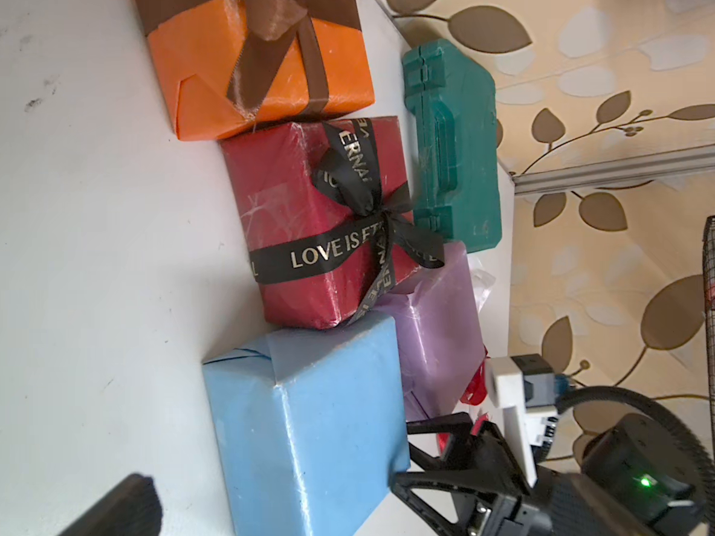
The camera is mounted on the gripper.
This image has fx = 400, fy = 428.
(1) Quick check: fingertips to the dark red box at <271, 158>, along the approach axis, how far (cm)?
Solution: 20.8
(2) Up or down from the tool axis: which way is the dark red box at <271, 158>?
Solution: up
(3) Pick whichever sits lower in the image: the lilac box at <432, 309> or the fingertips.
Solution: the fingertips
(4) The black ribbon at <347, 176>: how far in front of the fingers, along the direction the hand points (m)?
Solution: 0.200
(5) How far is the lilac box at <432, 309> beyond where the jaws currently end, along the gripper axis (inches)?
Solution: 10.4
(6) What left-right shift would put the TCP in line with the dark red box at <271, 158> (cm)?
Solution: left: 5.7
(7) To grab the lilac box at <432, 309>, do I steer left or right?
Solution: right
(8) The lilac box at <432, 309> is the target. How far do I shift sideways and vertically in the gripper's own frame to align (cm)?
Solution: right: 7.3, then down: 12.2
